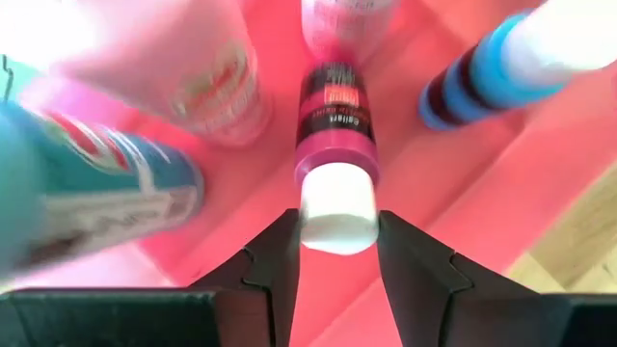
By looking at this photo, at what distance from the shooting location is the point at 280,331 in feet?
0.240

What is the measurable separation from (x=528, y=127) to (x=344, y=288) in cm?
15.0

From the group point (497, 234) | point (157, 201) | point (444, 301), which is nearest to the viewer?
point (444, 301)

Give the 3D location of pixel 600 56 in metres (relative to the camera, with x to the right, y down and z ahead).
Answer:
(0.084, -0.035, 0.090)

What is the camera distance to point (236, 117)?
12.6 centimetres

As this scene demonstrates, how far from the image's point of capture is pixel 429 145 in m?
0.190

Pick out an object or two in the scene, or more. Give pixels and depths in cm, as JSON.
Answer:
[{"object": "small dark red bottle", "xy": [335, 120], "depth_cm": 12.1}]

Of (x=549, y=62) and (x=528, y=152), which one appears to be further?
(x=528, y=152)

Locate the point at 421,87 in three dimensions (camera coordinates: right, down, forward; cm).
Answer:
(6.8, -5.4, 19.1)

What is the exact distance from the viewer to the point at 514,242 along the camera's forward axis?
0.189m

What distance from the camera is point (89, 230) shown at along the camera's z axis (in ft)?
0.285

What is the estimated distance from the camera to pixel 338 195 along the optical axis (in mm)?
100

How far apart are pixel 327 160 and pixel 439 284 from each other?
61 millimetres

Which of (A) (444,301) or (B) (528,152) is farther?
(B) (528,152)

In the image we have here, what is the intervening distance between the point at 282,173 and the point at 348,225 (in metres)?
0.097

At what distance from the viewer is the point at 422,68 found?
0.191 m

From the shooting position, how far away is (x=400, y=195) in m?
0.190

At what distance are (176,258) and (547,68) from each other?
0.199 m
